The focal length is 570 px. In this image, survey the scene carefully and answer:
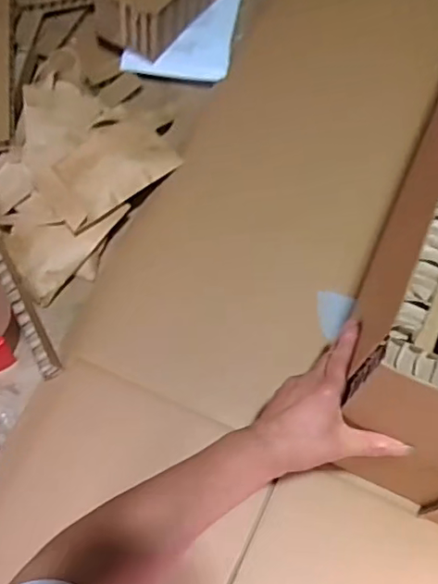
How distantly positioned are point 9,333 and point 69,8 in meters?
0.56

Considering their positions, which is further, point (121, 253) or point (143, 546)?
point (121, 253)

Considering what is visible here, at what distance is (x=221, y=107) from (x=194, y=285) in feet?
0.88

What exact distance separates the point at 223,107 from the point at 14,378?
1.647 ft

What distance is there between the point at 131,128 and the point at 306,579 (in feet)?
1.95

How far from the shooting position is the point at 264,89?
3.019 ft

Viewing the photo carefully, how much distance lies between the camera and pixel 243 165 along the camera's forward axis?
869 mm

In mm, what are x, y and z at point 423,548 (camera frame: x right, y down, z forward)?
(217, 272, 570)

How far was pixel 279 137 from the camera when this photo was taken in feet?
2.94

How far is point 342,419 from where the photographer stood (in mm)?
490

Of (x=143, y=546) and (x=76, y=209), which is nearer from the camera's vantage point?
(x=143, y=546)

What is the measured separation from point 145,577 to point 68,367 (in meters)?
0.31

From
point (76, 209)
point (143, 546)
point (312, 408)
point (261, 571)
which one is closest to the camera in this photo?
point (143, 546)

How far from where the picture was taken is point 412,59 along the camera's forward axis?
3.108ft

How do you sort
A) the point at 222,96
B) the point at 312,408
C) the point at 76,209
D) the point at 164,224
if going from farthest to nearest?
the point at 222,96 > the point at 164,224 > the point at 76,209 > the point at 312,408

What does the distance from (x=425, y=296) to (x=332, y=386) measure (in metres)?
0.11

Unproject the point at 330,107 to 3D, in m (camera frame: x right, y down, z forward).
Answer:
(0.165, -0.266, 0.924)

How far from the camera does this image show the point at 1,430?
648mm

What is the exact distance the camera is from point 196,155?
85.6 cm

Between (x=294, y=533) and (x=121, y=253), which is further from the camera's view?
(x=121, y=253)

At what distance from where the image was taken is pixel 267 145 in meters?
0.89

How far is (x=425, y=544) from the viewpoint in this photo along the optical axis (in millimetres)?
572

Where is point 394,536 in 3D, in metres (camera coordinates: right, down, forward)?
(0.188, 0.260, 0.574)
